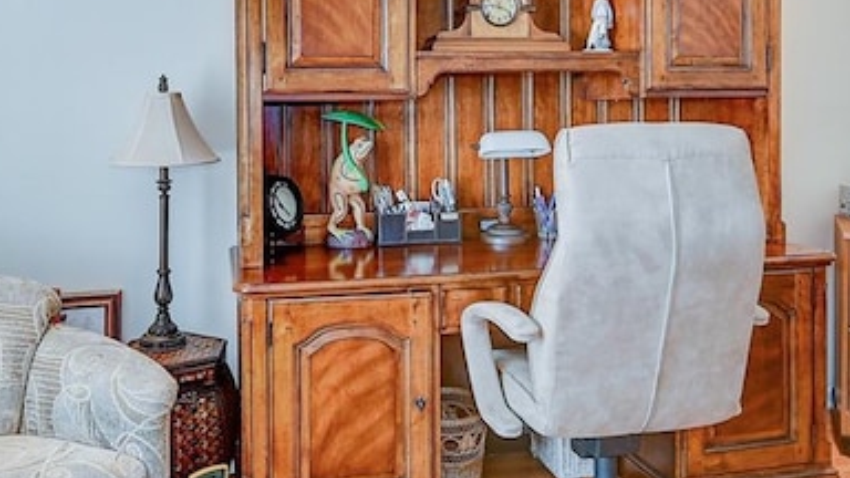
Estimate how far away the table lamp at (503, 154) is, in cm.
265.8
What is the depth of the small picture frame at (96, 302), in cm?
276.6
